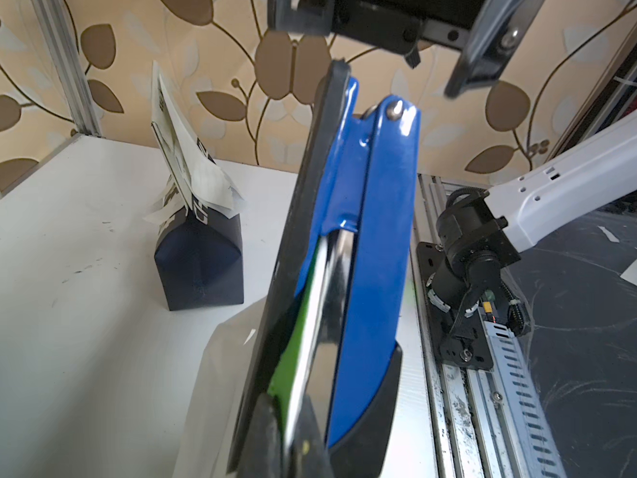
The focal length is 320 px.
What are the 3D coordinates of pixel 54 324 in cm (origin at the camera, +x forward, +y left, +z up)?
(37.8, 33.3, -10.2)

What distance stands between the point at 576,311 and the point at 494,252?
9.69 inches

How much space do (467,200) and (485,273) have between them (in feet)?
0.276

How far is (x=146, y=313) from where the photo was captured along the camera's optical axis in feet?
1.347

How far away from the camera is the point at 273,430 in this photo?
0.078 metres

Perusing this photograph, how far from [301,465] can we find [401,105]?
10.1 centimetres

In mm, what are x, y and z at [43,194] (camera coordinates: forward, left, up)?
(527, 492, 74)

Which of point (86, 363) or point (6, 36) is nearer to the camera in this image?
point (86, 363)

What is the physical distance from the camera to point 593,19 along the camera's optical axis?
541mm

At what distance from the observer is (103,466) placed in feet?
0.977

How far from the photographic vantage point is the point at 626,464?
1.275 feet

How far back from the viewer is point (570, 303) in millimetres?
537

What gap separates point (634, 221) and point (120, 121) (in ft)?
3.674

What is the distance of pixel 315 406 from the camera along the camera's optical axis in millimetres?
90

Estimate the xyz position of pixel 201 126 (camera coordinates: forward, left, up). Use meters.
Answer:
(0.706, 0.268, 0.240)

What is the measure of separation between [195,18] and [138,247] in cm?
41.1

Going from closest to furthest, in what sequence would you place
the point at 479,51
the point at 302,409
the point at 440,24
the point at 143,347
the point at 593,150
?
the point at 302,409 < the point at 479,51 < the point at 440,24 < the point at 593,150 < the point at 143,347

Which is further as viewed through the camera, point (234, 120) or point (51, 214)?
point (234, 120)

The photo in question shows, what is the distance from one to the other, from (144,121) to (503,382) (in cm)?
80.9

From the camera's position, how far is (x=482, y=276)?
1.309 ft

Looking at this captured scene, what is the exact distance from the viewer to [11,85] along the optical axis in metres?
0.519

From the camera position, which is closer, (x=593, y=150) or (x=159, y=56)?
(x=593, y=150)

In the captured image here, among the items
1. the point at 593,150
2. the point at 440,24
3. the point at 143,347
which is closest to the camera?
the point at 440,24
